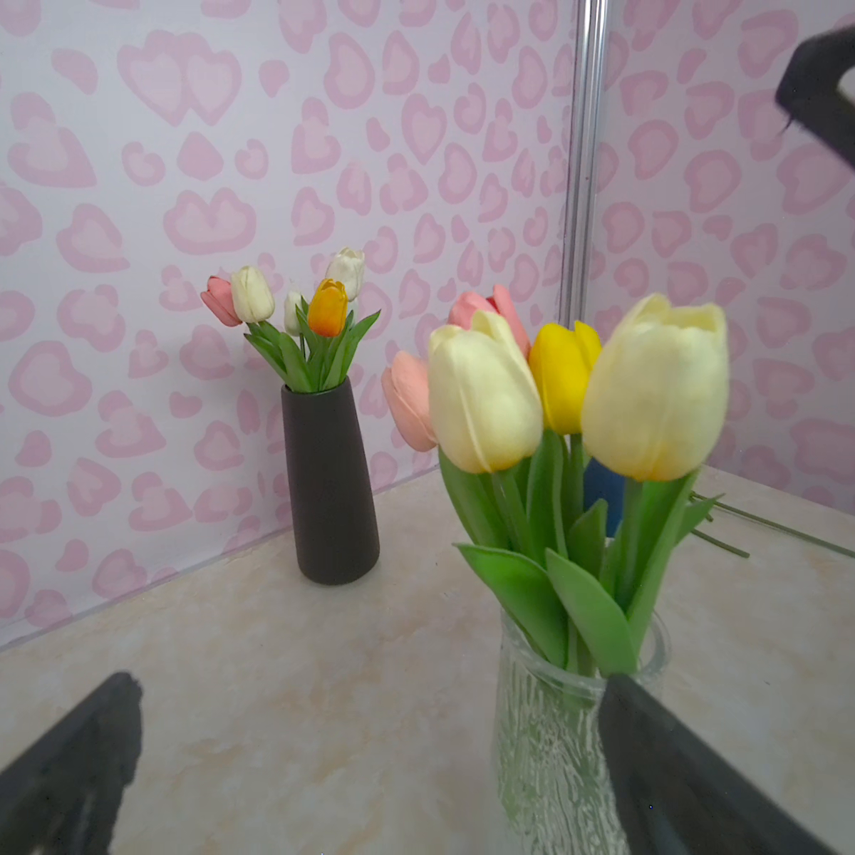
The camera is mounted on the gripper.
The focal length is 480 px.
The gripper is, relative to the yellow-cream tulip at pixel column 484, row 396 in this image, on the left.
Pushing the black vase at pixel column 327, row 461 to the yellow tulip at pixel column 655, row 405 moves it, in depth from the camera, closer
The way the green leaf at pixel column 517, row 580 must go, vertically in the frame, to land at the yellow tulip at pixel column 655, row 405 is up.
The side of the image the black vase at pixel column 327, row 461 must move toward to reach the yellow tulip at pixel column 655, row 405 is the right.
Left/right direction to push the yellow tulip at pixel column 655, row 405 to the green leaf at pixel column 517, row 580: left.
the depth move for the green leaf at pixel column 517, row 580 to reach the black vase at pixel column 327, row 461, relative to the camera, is farther
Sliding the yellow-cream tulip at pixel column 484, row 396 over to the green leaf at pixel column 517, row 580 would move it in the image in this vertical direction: down.
